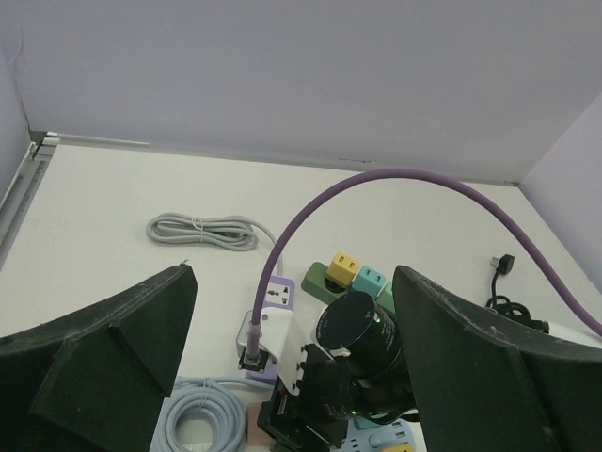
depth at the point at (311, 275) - 23.1 inches
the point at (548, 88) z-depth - 31.5 inches
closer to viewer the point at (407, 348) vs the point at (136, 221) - the point at (407, 348)
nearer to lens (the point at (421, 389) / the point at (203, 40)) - the point at (421, 389)
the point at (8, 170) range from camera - 24.0 inches
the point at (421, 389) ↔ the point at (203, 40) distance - 25.8 inches
